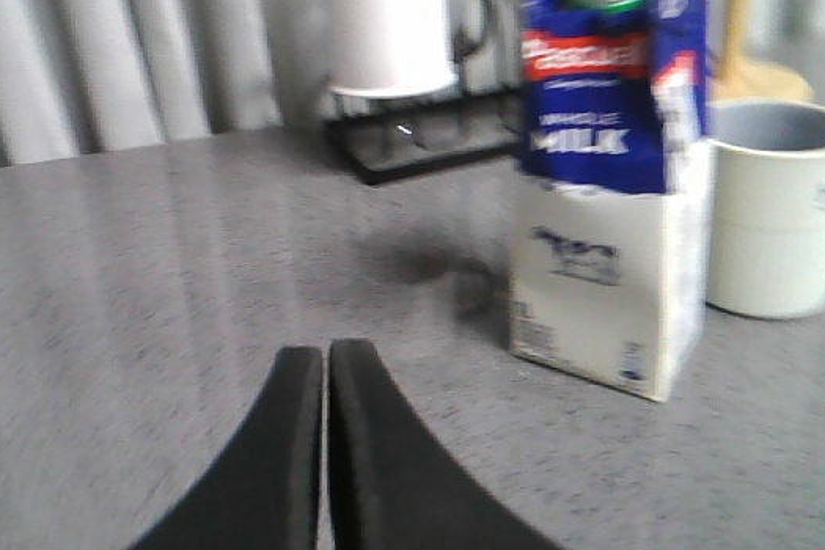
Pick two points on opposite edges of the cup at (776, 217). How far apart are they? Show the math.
Physical span ≈ 12.1 cm
Edges: (775, 318), (779, 101)
Apparent span = √((779 − 775)² + (318 − 101)²) = 217 px
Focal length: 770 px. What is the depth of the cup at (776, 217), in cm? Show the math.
Distance from the camera = focal length × physical span ÷ apparent span = 770 × 12.1 ÷ 217 = 42.9 cm
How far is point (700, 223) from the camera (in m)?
0.370
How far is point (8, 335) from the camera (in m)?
0.465
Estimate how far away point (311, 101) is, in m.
0.773
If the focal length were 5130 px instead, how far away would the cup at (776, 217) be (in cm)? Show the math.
Distance from the camera = focal length × physical span ÷ apparent span = 5130 × 12.1 ÷ 217 = 286.1 cm
